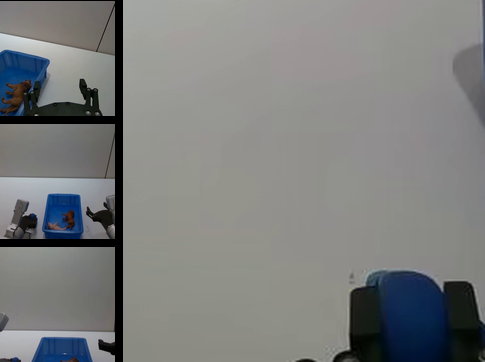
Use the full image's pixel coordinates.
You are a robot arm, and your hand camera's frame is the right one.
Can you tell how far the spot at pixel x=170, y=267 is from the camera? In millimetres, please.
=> 243 mm
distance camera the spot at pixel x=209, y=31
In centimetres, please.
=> 32.1 cm
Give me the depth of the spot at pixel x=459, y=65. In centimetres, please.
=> 27.8 cm
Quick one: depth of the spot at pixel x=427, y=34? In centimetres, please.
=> 29.4 cm
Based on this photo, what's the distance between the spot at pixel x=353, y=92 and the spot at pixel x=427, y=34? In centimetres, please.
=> 5.0 cm
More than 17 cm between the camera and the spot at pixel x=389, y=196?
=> yes
